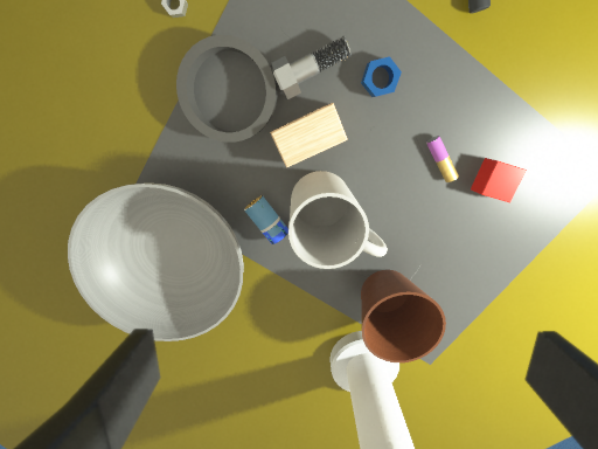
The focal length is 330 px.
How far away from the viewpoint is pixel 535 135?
14.16 inches

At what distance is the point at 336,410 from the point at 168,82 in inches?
18.75

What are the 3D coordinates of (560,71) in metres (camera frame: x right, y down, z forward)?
(0.265, -0.154, 0.341)

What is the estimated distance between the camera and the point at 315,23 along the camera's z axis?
0.33 metres

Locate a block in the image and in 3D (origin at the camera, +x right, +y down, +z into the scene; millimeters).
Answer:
(308, 135), at (9, -86, 323)

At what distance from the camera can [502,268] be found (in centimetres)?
40.9

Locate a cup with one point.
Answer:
(398, 318)

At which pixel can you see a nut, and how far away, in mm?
(390, 70), 329 mm

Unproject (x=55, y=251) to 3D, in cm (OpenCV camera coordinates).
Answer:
(-29.1, 3.3, 40.0)

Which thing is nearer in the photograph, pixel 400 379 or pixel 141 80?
pixel 141 80

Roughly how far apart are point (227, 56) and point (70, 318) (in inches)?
14.79

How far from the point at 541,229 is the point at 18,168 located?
1.965 ft

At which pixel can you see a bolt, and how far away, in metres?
(308, 66), 0.315 metres

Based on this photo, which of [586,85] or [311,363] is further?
[311,363]

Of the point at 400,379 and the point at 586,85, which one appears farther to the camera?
the point at 400,379

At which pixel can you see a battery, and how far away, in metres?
(266,220), 0.361 metres

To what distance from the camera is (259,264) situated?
1.334 ft

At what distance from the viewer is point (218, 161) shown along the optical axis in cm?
36.7

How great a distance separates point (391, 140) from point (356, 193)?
0.220 feet

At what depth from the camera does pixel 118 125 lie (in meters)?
0.36

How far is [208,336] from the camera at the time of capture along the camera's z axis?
0.44 metres

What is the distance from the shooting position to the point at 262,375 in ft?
1.51

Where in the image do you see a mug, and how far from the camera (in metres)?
(329,222), 0.385 metres
